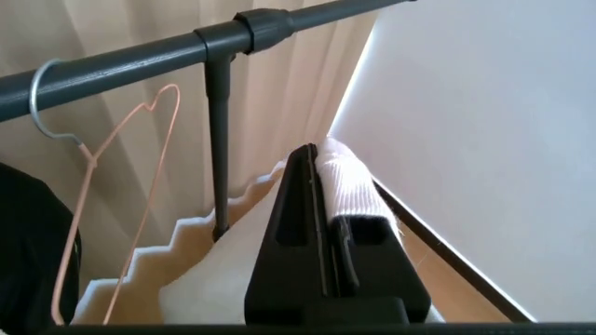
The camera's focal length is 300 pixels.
Q1. Could you check which is nearer to the camera, the spot at 456,301 or the spot at 526,215?
A1. the spot at 526,215

Q2. Need the farther of the spot at 569,284 and the spot at 21,303 from the camera.
A2. the spot at 569,284

Q3. what depth is the spot at 427,155 at
(in centimetres) A rough figure will do.
A3. 129 cm

Q4. Could you check which is nearer to the camera, the spot at 382,125 or the spot at 490,167?
A4. the spot at 490,167

Q5. Could you work out the distance between the spot at 427,155 and the spot at 490,167? (in centimetres) A rough figure will do.
A5. 24 cm

Q6. Not the pixel distance, the real one: how far is the spot at 456,301 from the spot at 382,125? (in centimetres) A rough figure will do.
A6. 87 cm

